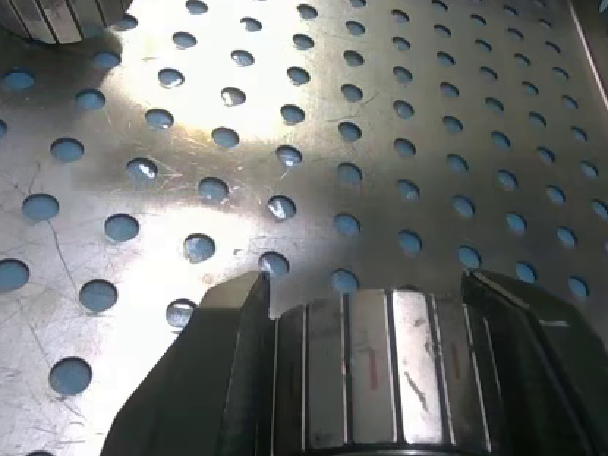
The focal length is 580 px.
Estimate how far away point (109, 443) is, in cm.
6.5
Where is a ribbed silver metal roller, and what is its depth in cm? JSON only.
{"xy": [381, 427], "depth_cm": 7.1}
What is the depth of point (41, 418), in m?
0.10
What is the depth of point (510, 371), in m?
0.08
